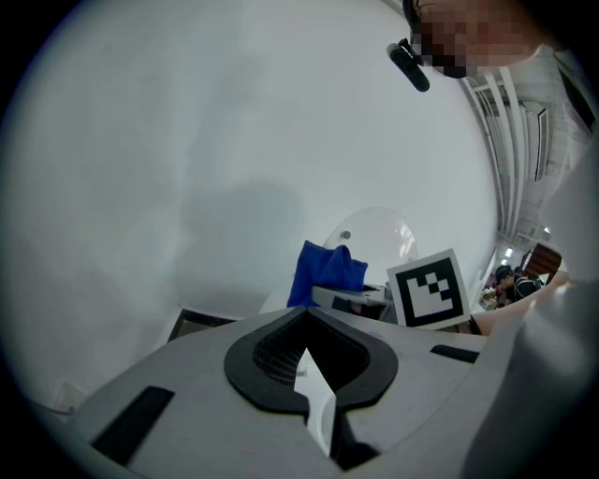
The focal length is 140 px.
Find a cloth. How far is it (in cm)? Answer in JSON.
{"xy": [326, 272], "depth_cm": 19.8}
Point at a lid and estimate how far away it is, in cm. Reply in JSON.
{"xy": [374, 230], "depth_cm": 28.8}
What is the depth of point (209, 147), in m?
0.375
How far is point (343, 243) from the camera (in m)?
0.262
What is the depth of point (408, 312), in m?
0.098
